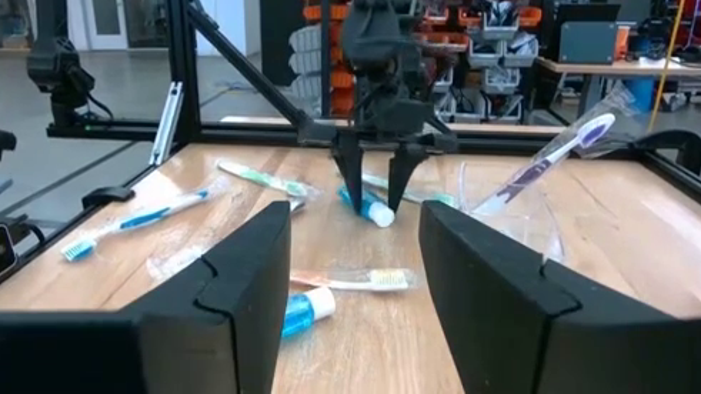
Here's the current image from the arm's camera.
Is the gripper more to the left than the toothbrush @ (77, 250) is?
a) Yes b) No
b)
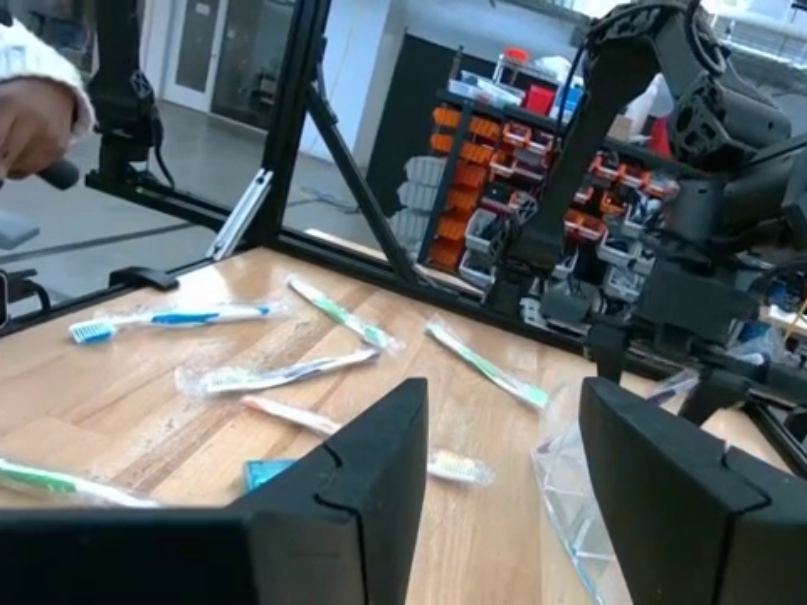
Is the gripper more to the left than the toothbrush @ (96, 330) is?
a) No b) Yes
a)
